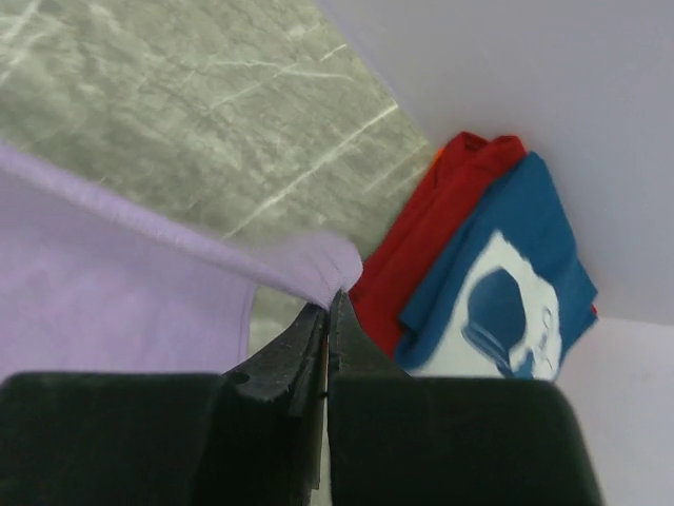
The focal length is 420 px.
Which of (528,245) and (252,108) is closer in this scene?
(252,108)

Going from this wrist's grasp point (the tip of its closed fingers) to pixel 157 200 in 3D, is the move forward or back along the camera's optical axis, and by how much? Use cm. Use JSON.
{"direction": "forward", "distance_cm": 11.9}

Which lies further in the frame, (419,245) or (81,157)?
(419,245)

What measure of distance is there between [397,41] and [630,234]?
265mm

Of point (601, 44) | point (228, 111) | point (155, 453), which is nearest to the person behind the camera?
point (155, 453)

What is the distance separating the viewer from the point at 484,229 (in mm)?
322

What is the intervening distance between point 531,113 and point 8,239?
35.6 cm

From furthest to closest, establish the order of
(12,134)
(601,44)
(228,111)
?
(228,111) → (601,44) → (12,134)

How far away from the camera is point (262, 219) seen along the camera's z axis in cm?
30.7

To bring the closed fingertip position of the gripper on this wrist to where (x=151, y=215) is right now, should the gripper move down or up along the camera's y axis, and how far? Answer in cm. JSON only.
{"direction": "up", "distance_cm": 4.1}

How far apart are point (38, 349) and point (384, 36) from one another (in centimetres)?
32.0

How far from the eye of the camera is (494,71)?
11.92 inches

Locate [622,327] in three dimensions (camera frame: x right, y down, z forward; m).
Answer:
(0.322, 0.089, 0.476)

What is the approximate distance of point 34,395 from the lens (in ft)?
0.108

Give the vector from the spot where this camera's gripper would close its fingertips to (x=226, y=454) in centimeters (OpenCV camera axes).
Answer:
(-0.5, 0.0, -11.2)

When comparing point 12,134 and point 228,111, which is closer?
point 12,134

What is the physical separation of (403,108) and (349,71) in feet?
0.204

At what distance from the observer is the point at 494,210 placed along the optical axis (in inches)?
12.81

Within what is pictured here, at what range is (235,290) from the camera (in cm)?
29.2

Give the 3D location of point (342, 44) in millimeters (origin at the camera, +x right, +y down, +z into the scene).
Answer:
(-2, -171, 342)

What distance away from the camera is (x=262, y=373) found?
7.8cm

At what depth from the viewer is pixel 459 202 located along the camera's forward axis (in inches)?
13.54

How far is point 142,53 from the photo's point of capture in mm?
263

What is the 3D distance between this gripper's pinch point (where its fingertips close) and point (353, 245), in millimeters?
200

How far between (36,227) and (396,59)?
0.923 ft

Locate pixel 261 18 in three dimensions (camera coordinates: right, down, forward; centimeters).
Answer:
(-6.2, -17.2, 30.5)

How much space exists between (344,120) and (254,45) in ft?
0.294
